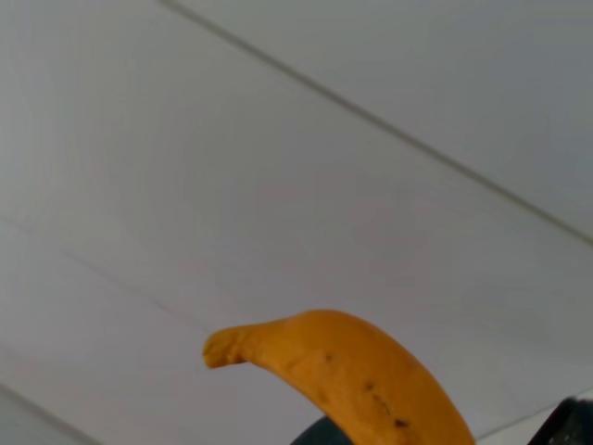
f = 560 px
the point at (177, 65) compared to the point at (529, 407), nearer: the point at (177, 65)
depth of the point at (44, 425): 1.246m
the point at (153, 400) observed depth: 0.847m
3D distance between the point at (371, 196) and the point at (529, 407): 0.251m
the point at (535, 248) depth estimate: 0.363m
